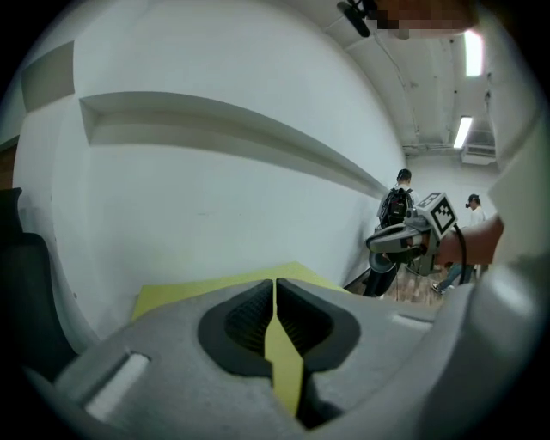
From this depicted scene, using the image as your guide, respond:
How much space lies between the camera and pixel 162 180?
42.4cm

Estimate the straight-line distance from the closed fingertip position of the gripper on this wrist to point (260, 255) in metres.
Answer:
0.653

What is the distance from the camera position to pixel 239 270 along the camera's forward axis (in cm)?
67.8

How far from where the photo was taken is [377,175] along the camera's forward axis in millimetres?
1190

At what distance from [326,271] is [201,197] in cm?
122.0

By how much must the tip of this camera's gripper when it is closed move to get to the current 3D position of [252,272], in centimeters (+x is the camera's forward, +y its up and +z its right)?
(50.4, -22.2, -12.4)

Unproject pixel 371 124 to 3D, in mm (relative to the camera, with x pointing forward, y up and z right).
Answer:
(1034, 1021, 1046)

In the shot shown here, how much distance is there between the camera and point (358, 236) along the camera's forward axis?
56.41 inches

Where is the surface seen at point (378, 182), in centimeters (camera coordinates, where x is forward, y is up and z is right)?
(125.3, 41.1, 120.0)

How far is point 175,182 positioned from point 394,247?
715 mm

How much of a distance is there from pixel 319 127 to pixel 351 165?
472 mm

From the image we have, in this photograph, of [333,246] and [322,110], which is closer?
[322,110]

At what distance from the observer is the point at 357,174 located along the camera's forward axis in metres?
1.109

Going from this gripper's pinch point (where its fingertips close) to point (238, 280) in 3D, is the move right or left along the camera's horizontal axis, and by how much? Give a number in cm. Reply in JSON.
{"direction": "left", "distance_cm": 17.4}

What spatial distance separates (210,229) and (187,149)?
365mm

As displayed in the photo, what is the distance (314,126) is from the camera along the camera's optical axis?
0.596m

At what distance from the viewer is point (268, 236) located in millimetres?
740

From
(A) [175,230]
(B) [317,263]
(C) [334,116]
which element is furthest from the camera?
(B) [317,263]

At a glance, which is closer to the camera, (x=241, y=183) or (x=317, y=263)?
(x=241, y=183)

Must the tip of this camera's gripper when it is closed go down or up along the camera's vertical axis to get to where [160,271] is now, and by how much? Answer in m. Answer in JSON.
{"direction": "down", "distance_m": 0.194}

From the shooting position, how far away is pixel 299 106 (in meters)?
0.526

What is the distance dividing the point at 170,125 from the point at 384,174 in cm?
210.6

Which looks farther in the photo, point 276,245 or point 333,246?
point 333,246

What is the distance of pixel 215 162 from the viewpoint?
0.526 m

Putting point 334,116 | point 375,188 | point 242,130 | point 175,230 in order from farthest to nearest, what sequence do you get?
1. point 375,188
2. point 334,116
3. point 242,130
4. point 175,230

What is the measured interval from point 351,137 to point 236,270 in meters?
1.212

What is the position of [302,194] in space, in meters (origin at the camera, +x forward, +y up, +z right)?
(0.823, 0.151, 0.178)
